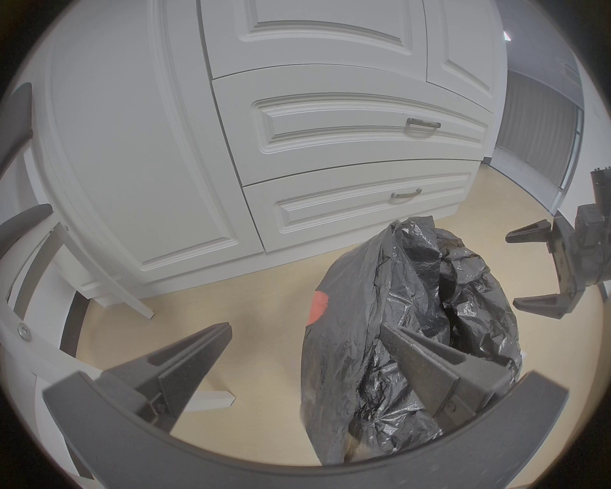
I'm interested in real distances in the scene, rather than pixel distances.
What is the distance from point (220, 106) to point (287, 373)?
48.9 cm

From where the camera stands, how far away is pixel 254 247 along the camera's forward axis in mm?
391

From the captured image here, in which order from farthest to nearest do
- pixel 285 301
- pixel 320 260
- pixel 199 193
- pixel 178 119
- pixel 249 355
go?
pixel 320 260 > pixel 285 301 > pixel 249 355 > pixel 199 193 > pixel 178 119

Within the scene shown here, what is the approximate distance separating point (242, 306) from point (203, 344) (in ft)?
1.219

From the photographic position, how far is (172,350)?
0.049 metres

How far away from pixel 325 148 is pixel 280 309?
1.202ft

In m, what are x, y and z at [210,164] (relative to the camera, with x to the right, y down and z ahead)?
(-0.159, -0.135, 0.236)

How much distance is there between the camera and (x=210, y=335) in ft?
0.239

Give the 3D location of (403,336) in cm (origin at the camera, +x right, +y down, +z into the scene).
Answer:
(4.9, 4.6, 6.9)

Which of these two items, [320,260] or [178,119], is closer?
[178,119]

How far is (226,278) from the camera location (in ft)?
1.485

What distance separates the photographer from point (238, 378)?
0.913ft

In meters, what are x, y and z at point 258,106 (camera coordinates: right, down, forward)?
(-0.071, -0.208, 0.196)

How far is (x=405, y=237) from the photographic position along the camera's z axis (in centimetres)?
15.0

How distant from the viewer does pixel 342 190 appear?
0.348 m

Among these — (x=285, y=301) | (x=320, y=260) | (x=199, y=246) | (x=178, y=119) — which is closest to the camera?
(x=178, y=119)

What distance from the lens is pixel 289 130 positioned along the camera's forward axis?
0.235 metres

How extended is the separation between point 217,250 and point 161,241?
0.135 m

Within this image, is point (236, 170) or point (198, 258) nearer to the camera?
point (236, 170)

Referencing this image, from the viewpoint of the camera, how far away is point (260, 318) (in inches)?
14.74

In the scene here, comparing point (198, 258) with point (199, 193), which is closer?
point (199, 193)

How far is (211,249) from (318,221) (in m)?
0.265

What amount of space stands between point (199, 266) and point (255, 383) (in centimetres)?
30.8
